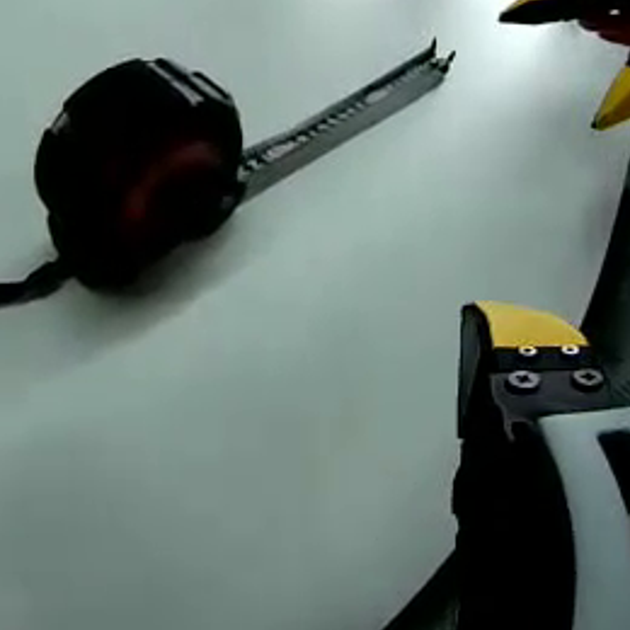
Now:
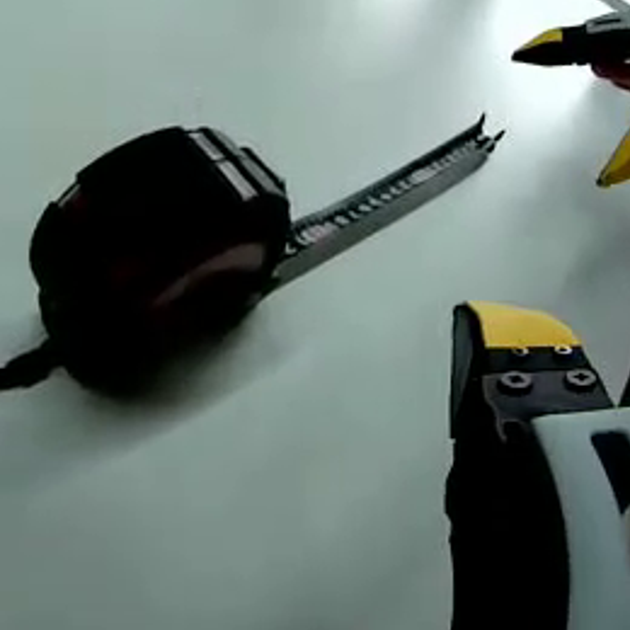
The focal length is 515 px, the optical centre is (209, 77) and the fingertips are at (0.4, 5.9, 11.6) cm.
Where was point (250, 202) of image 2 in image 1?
[198, 106]
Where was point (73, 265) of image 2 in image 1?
[70, 176]
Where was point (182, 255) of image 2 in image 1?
[153, 155]
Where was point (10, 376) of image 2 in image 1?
[31, 288]
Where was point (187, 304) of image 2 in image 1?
[163, 195]
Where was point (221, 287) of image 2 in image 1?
[190, 185]
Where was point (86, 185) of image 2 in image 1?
[72, 113]
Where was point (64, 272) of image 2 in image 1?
[64, 187]
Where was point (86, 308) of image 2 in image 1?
[84, 215]
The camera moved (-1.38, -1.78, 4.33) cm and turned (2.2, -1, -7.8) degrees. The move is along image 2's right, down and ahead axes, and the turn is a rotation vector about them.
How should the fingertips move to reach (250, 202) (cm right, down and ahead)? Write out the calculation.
Match in image 1: (198, 106)
Lens distortion: small
Corrected for the turn = (198, 106) rotated by (-2.2, 1, 7.8) degrees = (202, 125)
Shift in y = 125 - 202 = -77 px
Pixels from centre = 125 - 77 = 48 px
Depth = (focal length × move down - pixels from centre × move ahead) / shift = (515 × (-1.78) - 48 × 4.33) / (-77) = (-916.7 - 207.84) / (-77) = -1124.54 / (-77) = 14.6 cm
Right of the camera = (x - centre x) × depth / focal length = (250 - 209) × 14.6 / 515 = 1.2 cm
Down from the camera = (y - centre y) × depth / focal length = (202 - 77) × 14.6 / 515 = 3.5 cm
From the fingertips = (right, down, depth) - fingertips = (1.2, 3.5, 14.6) - (0.4, 5.9, 11.6) = (0.8, -2.4, 3.0) cm
Would the fingertips close on that exact spot? no
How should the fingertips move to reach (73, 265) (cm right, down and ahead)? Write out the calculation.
Match in image 1: (70, 176)
Lens distortion: too large to triangulate
Depth by eye ≈ 13.5 cm
Right of the camera ≈ -3.8 cm
Down from the camera ≈ 5.3 cm
From the fingertips = (right, down, depth) - fingertips = (-3.8, 5.3, 13.5) - (0.4, 5.9, 11.6) = (-4.2, -0.6, 1.9) cm
Would the fingertips close on that exact spot? no
